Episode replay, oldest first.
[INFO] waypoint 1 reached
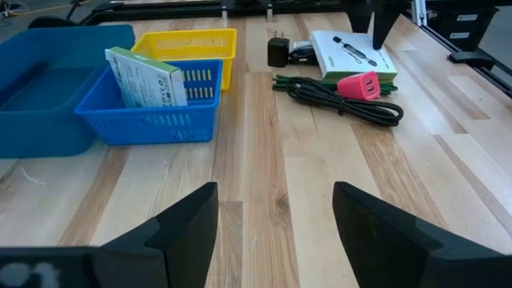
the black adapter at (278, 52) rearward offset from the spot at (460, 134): 12.6 cm
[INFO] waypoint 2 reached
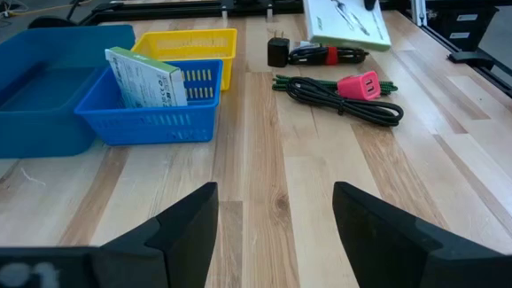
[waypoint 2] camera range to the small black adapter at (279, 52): 46.9 cm
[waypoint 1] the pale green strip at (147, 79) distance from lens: 31.6 cm
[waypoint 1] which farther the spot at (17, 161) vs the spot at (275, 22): the spot at (275, 22)
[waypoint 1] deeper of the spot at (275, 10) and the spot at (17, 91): the spot at (275, 10)
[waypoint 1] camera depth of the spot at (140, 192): 28.7 cm
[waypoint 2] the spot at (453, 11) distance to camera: 70.5 cm
